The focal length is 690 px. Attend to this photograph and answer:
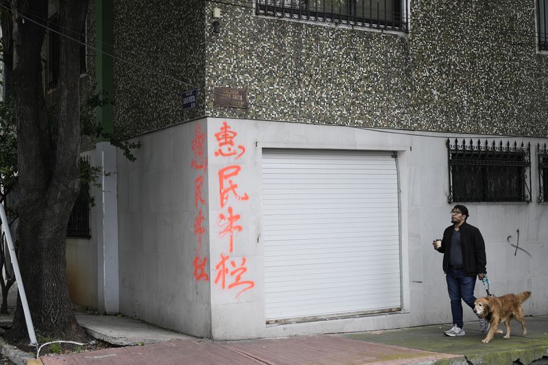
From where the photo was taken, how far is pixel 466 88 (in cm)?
1220

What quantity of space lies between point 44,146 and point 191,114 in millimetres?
2231

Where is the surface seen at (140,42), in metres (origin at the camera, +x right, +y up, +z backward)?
(-2.35, 2.45, -12.04)

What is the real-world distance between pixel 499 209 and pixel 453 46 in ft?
9.97

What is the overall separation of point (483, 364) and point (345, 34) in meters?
5.49

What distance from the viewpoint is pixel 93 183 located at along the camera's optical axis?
13.2 m

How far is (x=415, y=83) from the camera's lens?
462 inches

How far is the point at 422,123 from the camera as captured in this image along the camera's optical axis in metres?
11.7

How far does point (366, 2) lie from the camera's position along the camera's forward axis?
11.5 m

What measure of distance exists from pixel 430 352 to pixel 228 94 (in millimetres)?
4568

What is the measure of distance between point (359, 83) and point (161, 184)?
3.65m

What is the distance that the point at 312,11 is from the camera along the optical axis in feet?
36.0

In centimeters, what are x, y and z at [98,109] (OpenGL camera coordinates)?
(-337, 141, -1318)

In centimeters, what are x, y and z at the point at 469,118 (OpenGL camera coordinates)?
(348, 114, -1222)

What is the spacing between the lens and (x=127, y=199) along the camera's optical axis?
12492 millimetres

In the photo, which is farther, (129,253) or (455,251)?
(129,253)

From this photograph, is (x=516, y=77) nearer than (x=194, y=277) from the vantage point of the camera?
No

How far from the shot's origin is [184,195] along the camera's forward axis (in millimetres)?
10516

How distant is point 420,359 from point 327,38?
5217 millimetres

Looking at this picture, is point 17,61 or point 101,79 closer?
point 17,61

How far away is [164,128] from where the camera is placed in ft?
36.8
